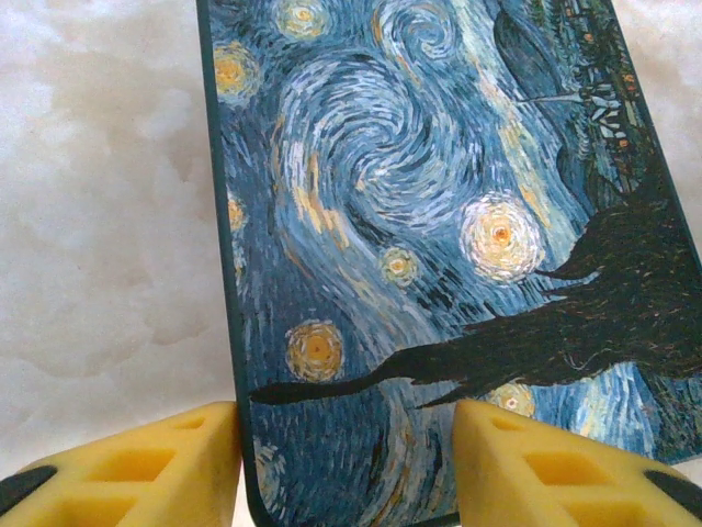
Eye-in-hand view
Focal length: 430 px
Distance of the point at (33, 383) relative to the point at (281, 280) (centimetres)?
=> 11.0 centimeters.
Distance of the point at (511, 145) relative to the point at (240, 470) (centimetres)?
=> 10.4 centimeters.
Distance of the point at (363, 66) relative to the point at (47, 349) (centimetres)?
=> 13.9 centimeters.
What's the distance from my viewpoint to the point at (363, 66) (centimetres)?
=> 11.1 centimeters.
